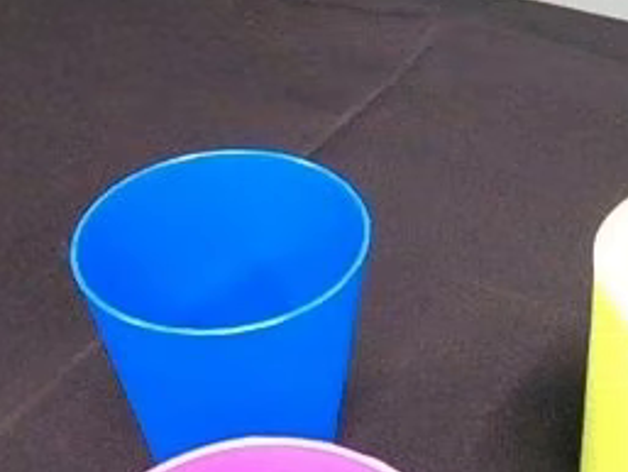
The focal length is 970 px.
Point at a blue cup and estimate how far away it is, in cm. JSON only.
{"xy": [218, 262], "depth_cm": 24.7}
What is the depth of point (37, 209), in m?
0.362
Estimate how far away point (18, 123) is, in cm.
40.7
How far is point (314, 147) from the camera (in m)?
0.371
